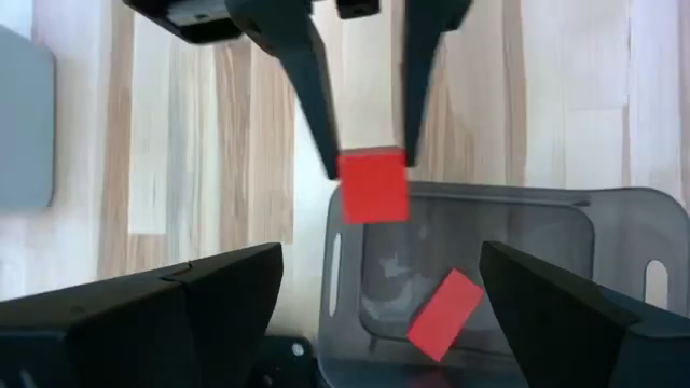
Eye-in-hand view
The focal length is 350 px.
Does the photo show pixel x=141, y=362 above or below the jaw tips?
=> In the photo, pixel x=141, y=362 is below the jaw tips.
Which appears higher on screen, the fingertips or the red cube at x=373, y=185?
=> In the picture, the red cube at x=373, y=185 appears higher than the fingertips.
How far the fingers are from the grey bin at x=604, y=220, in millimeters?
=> Around 236 mm, I'd say.
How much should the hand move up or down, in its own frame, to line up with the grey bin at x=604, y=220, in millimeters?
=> Go 49 mm down.
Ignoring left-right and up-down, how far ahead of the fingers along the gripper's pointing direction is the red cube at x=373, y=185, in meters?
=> 0.050 m more.
